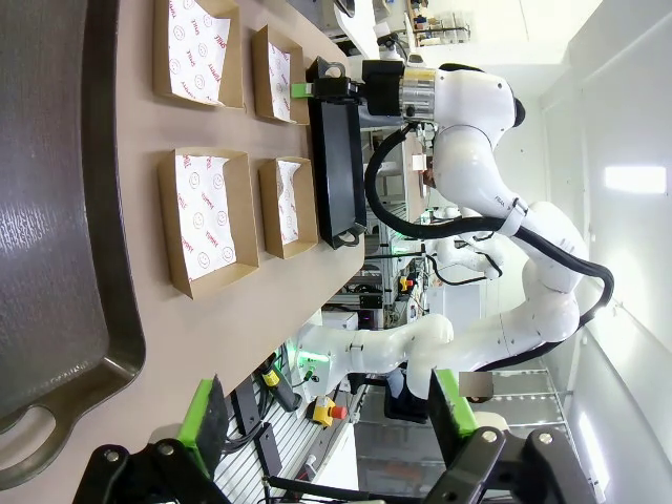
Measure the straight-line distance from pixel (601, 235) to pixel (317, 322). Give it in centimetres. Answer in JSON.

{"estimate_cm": 317.4}

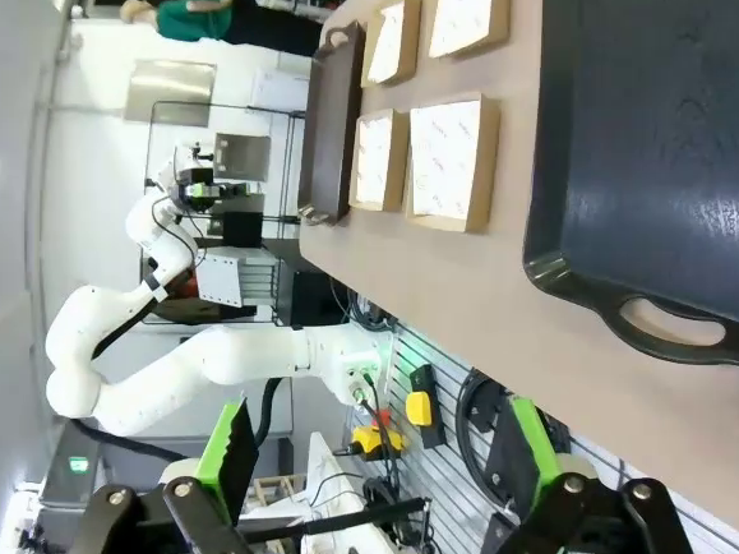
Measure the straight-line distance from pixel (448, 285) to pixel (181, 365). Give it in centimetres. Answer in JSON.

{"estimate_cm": 61.5}

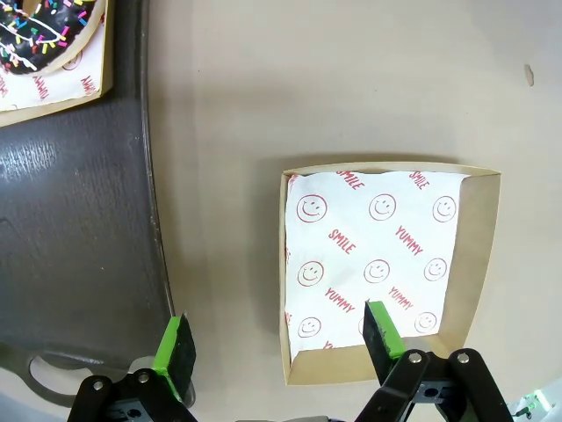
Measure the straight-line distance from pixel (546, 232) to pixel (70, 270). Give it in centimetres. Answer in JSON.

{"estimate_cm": 37.8}

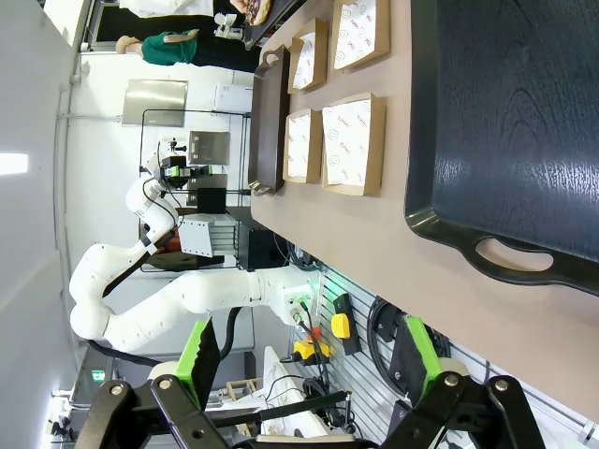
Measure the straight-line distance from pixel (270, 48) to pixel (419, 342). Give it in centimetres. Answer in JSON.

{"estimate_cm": 105.6}

